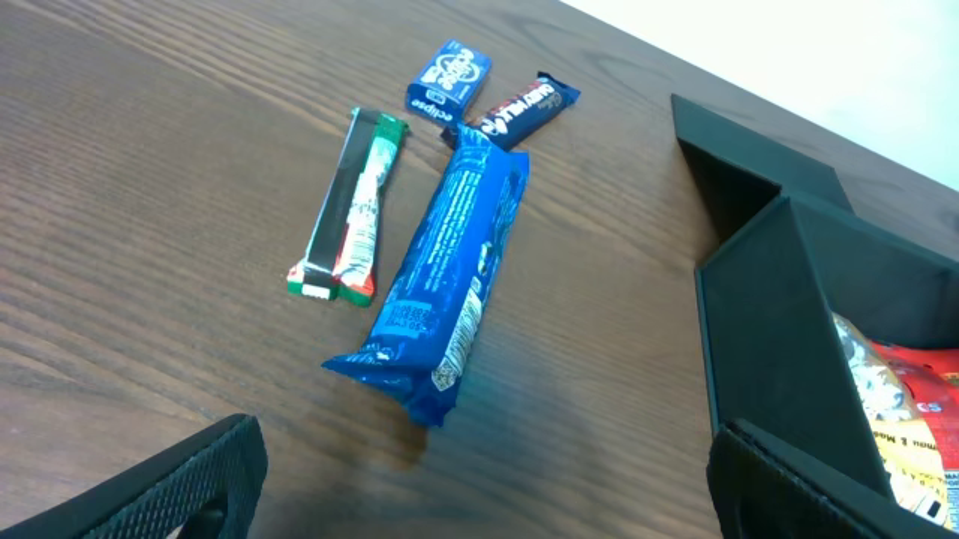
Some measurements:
The small blue packet at pixel (408, 361): still ahead of the fingertips after they advance 5 centimetres in the direction they face? (Y/N) Answer: Y
Should the TCP slide left or right to align with the small blue packet at pixel (408, 361)? Answer: left
